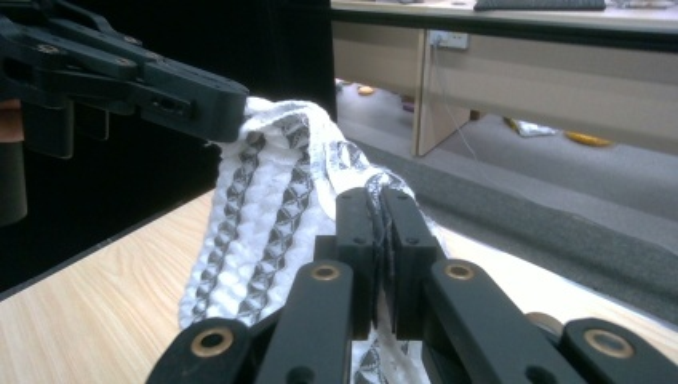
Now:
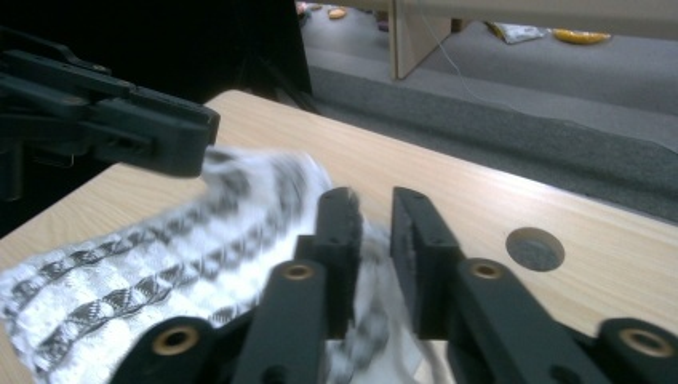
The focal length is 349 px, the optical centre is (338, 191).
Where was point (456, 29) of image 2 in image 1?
[474, 117]
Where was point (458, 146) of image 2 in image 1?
[470, 225]
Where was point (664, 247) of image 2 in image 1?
[657, 345]
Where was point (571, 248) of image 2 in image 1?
hidden
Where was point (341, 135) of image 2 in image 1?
hidden
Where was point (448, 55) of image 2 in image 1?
[466, 139]
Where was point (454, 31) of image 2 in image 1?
[473, 119]
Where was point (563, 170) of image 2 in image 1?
[571, 261]
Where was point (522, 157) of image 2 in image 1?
[531, 244]
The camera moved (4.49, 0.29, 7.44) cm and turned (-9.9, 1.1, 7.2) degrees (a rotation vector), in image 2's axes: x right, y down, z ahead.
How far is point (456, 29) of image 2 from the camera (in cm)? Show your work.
Match in image 1: (474, 117)
Lens distortion: small
Corrected for the turn = (474, 117) rotated by (9.9, -1.1, -7.2) degrees = (459, 34)
Parallax in y = 34 - 29 = 5 px, too small to triangulate
Estimated depth: about 201.6 cm
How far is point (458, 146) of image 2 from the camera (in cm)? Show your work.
Match in image 1: (470, 225)
Lens distortion: small
Corrected for the turn = (470, 225) rotated by (9.9, -1.1, -7.2) degrees = (462, 148)
Parallax in x = 462 - 458 = 4 px, too small to triangulate
Estimated depth: about 138.0 cm
